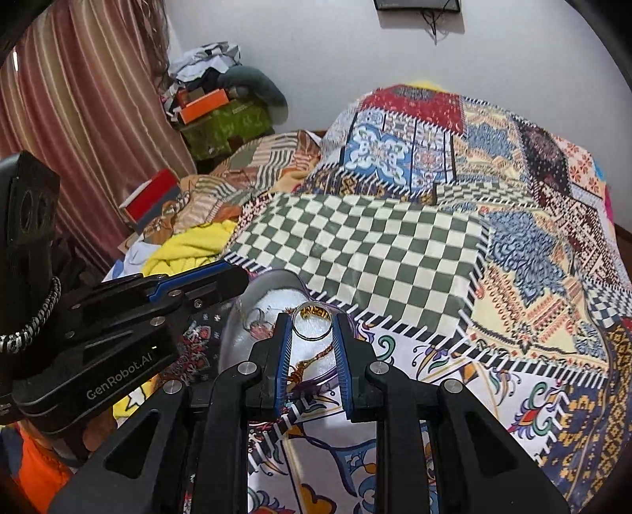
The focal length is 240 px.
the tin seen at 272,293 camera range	19.8 cm
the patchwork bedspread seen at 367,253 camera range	20.2 cm
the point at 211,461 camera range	4.0 cm
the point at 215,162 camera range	141.9 cm
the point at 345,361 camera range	8.3 cm
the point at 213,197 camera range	68.5 cm
